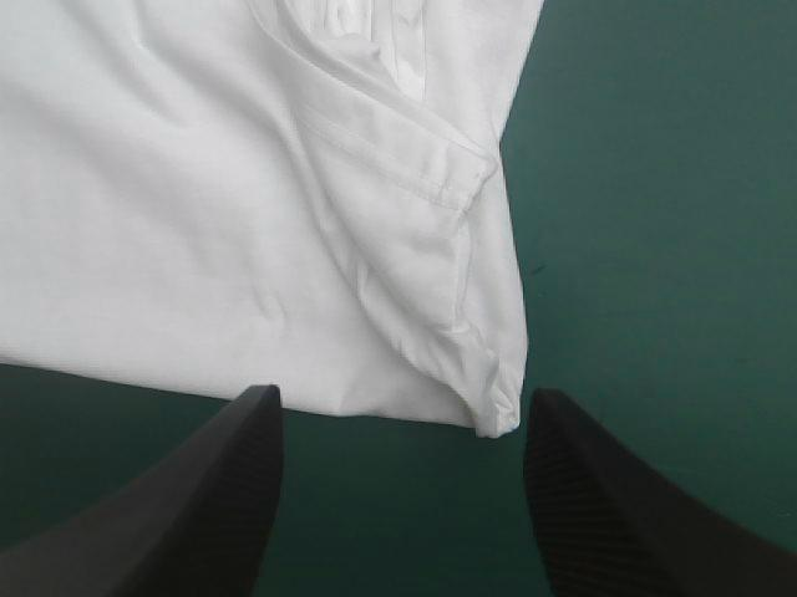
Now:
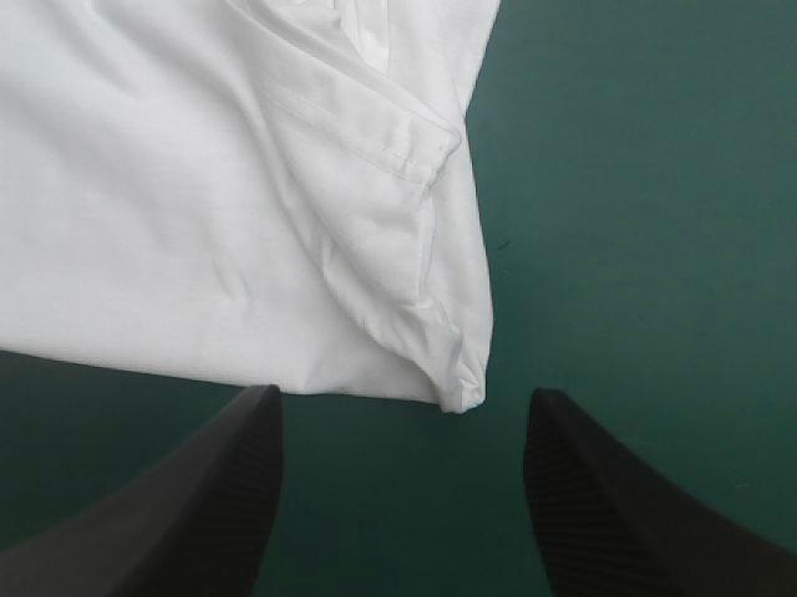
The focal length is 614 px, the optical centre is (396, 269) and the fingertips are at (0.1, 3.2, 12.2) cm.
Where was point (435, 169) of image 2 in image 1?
[471, 196]
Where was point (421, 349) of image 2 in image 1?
[457, 373]
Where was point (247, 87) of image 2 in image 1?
[287, 116]
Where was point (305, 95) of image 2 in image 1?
[344, 124]
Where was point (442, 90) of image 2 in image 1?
[478, 118]
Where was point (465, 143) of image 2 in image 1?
[500, 169]
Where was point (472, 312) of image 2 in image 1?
[507, 336]
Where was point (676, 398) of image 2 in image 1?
[714, 425]
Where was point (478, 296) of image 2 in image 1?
[513, 320]
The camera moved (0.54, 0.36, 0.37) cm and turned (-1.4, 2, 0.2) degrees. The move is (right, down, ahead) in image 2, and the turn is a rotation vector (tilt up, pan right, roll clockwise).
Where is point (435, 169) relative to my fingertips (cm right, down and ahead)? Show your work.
In image 1: (471, 196)
Lens distortion: small
Corrected for the turn = (471, 196) rotated by (1.4, -2, -0.2) degrees = (449, 181)
Disparity in x = 449 - 435 = 14 px
Pixels from centre = 449 - 396 = 53 px
Depth = (focal length × move right - pixels from centre × move ahead) / disparity = (614 × 0.54 - 53 × 0.37) / 14 = (331.56 - 19.61) / 14 = 311.95 / 14 = 22.3 cm
Right of the camera = (x - centre x) × depth / focal length = (435 - 396) × 22.3 / 614 = 1.4 cm
Down from the camera = (y - centre y) × depth / focal length = (169 - 269) × 22.3 / 614 = -3.6 cm
From the fingertips = (right, down, depth) - fingertips = (1.4, -3.6, 22.3) - (0.1, 3.2, 12.2) = (1.3, -6.8, 10.1) cm
If I closed now, would that point be between the fingertips? no
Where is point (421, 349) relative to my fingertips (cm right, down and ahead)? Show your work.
In image 1: (457, 373)
Lens distortion: small, but the point shifts too little to triangulate reliably
Estimated depth ≈ 22.1 cm
Right of the camera = (x - centre x) × depth / focal length = (421 - 396) × 22.1 / 614 = 0.9 cm
Down from the camera = (y - centre y) × depth / focal length = (349 - 269) × 22.1 / 614 = 2.9 cm
From the fingertips = (right, down, depth) - fingertips = (0.9, 2.9, 22.1) - (0.1, 3.2, 12.2) = (0.8, -0.3, 9.9) cm
If I closed now, would that point be between the fingertips? no
